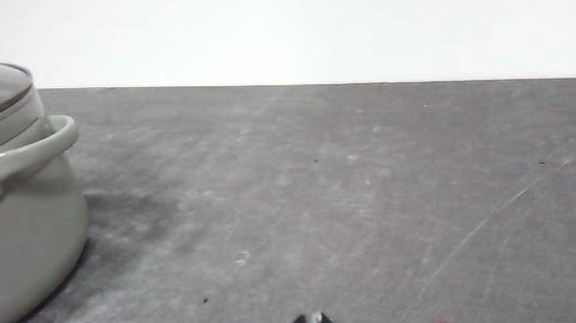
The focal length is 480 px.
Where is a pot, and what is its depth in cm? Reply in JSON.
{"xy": [25, 212], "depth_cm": 29.9}
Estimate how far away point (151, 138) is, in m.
0.62
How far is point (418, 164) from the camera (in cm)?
49.6
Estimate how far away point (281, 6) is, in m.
0.72
